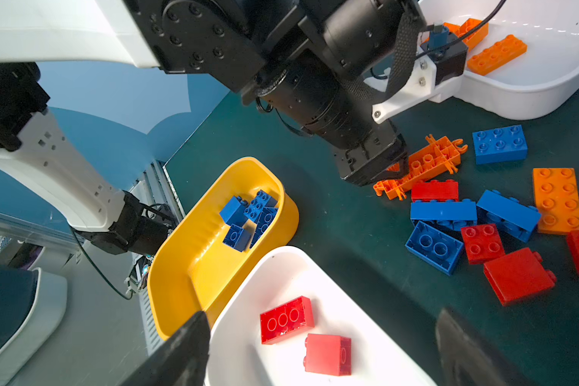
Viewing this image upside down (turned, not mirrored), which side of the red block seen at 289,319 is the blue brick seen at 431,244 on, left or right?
left
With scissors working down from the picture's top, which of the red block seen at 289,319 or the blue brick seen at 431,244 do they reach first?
the blue brick
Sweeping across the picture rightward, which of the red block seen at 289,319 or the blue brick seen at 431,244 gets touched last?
the blue brick
